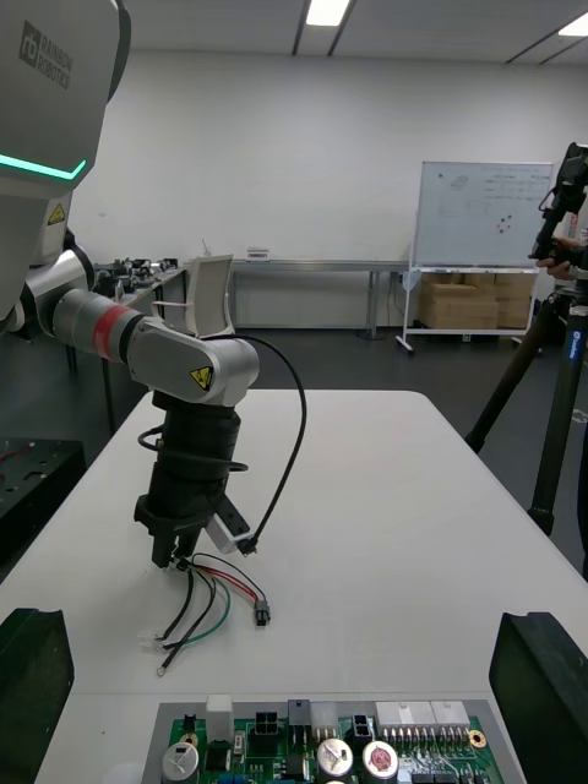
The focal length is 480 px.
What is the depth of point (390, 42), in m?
4.255
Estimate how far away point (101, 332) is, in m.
0.545
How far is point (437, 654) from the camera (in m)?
0.481
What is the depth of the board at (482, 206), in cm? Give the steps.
Actual size: about 90.3 cm
Endpoints: (482, 266), (483, 164)
Size in the image = sqrt((483 - 482)^2 + (266 - 164)^2) = 102 px
Distance = focal length * actual size / size in the image = 480 * 90.3 / 102 = 424.9 cm
